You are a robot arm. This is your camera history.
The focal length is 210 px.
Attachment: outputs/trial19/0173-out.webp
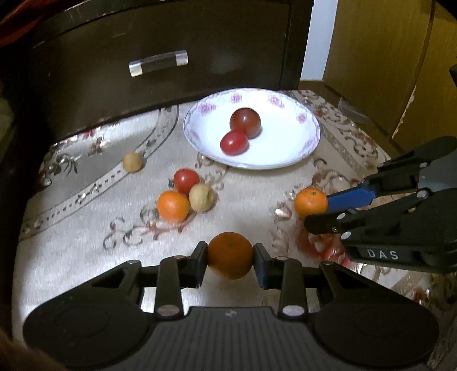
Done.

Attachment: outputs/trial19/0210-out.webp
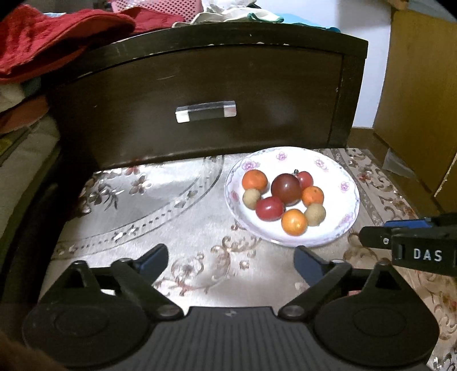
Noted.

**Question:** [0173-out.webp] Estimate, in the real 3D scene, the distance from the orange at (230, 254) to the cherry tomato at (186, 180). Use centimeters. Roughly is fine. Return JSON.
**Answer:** {"estimate_cm": 11}

